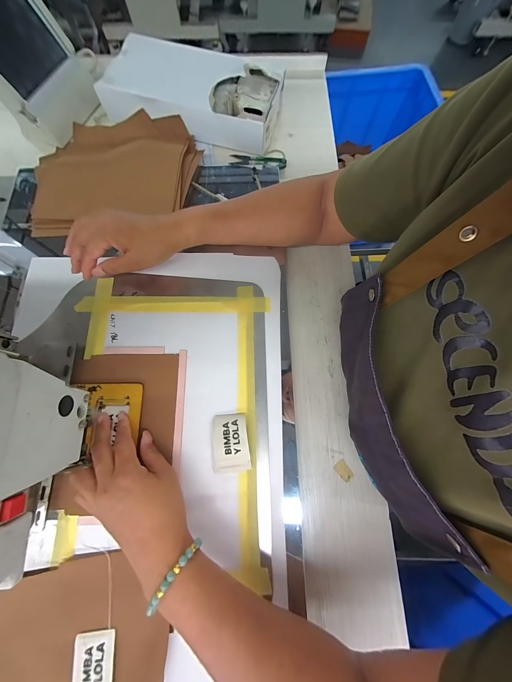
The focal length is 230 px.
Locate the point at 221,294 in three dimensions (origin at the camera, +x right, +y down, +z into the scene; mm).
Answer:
(-51, -69, 347)

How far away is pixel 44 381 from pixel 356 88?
0.89 m

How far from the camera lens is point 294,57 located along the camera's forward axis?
473 millimetres

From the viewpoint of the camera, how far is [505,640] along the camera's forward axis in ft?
0.53

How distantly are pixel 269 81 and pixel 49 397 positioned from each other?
0.60 meters

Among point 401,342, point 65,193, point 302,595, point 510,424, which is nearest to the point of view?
point 510,424

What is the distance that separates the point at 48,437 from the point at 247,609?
22.7cm

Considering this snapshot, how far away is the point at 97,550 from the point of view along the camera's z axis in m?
0.27

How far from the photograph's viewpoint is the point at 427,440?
192 mm

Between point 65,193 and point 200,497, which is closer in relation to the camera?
point 200,497

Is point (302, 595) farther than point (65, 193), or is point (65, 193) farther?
point (65, 193)

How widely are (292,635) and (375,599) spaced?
13.2 centimetres

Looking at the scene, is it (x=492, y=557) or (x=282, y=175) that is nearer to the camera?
(x=492, y=557)

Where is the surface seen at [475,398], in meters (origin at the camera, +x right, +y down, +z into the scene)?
(0.155, 0.040, 0.164)

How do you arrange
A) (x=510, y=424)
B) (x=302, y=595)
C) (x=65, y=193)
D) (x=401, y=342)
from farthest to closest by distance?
(x=65, y=193) > (x=302, y=595) > (x=401, y=342) > (x=510, y=424)

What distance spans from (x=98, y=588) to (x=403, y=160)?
0.57 meters

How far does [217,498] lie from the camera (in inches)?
11.11

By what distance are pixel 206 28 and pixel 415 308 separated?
279.1 centimetres

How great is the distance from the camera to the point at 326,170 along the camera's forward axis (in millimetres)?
429

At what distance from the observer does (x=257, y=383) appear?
31.5 centimetres

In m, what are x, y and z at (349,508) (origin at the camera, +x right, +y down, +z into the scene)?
(0.119, 0.214, 0.296)

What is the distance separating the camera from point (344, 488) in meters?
0.30

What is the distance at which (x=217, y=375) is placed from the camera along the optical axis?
0.32 metres
